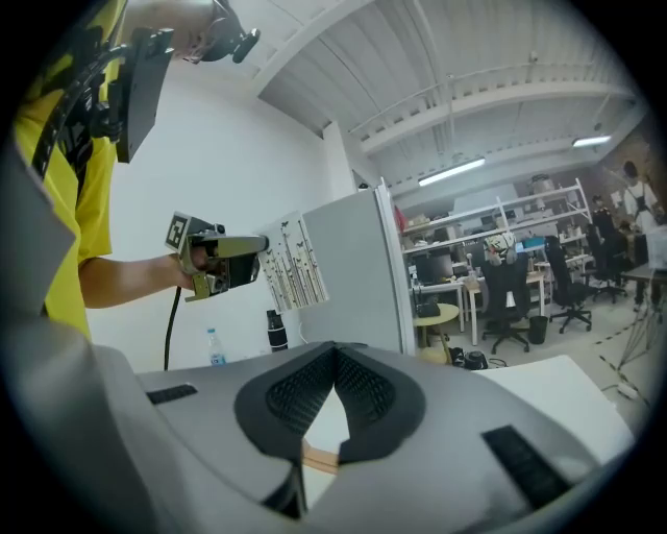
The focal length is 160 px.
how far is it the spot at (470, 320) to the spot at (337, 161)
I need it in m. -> 3.18
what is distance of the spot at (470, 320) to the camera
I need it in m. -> 2.12
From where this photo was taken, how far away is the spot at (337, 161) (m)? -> 1.49
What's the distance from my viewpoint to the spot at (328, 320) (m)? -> 0.74
